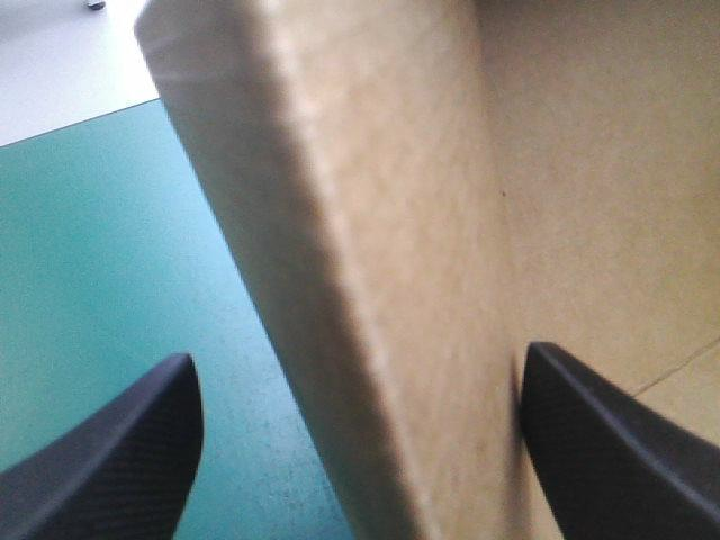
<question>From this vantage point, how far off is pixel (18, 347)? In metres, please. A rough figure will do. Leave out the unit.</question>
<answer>0.40</answer>
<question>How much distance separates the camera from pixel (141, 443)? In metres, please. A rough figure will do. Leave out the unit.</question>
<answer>0.09</answer>
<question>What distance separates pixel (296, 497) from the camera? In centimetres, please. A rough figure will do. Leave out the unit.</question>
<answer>36</answer>
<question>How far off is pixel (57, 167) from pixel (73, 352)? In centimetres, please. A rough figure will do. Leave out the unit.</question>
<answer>16</answer>
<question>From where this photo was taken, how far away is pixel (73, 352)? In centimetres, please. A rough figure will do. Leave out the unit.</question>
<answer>40</answer>
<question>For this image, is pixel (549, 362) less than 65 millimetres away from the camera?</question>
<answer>No</answer>
